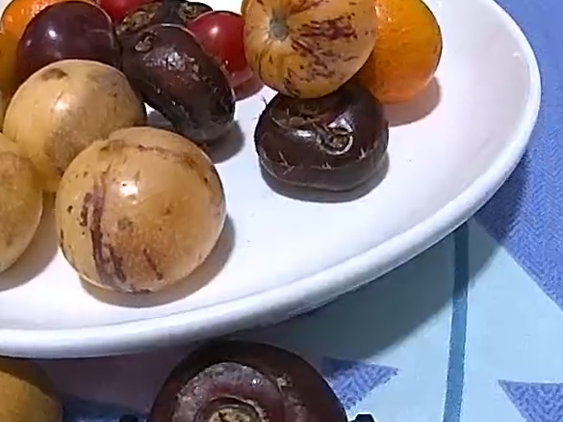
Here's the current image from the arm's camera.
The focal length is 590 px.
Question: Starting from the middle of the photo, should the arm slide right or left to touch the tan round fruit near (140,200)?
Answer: left

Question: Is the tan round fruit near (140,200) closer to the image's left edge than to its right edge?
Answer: yes

